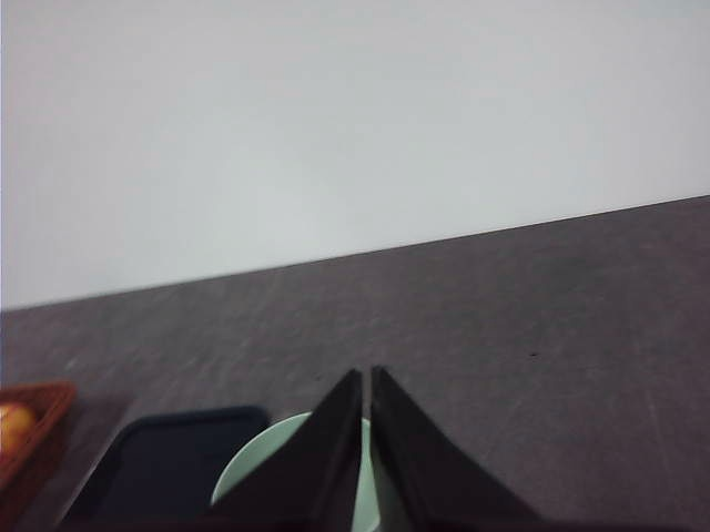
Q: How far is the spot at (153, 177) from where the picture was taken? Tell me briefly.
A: From the viewpoint of this photo, the spot at (153, 177) is 0.766 meters away.
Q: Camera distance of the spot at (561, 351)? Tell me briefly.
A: The spot at (561, 351) is at a depth of 0.496 meters.
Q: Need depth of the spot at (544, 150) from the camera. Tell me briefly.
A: The spot at (544, 150) has a depth from the camera of 0.693 meters.
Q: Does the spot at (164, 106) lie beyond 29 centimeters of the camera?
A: Yes.
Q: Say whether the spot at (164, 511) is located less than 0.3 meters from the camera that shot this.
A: No.
